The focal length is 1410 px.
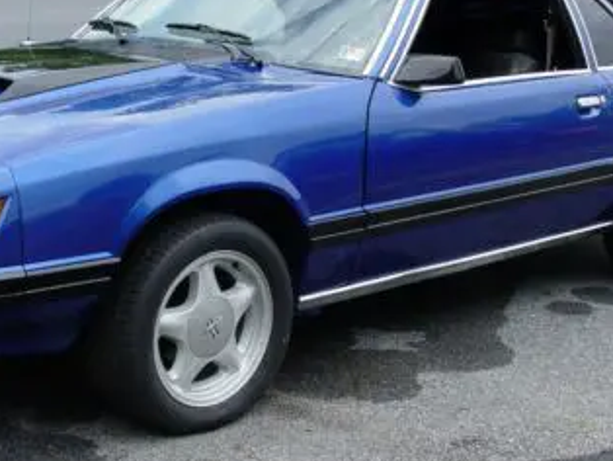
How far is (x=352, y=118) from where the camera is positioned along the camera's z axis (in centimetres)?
500

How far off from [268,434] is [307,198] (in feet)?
2.66

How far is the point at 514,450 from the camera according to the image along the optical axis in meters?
4.70

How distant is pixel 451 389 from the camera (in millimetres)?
5284

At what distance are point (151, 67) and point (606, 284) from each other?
284 centimetres

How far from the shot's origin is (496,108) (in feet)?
18.4

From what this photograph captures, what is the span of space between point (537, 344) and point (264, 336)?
1.55 metres

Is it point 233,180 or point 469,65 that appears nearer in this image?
point 233,180

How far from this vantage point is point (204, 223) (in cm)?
455

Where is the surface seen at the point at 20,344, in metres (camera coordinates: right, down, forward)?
(-0.86, 0.34, 4.24)

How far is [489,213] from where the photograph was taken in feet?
18.5

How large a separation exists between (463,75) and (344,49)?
49cm

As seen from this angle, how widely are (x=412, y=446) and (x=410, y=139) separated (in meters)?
1.16

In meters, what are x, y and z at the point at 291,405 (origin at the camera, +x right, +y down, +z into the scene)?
(-0.05, 0.62, 5.03)

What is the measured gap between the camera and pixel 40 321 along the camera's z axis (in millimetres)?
4212

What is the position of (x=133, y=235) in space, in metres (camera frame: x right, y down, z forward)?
(-0.53, 0.01, 4.34)

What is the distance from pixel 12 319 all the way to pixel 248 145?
1002 millimetres

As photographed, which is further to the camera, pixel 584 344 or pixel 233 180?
pixel 584 344

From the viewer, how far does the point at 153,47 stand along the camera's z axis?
5.53 m

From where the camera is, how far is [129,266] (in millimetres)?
4424
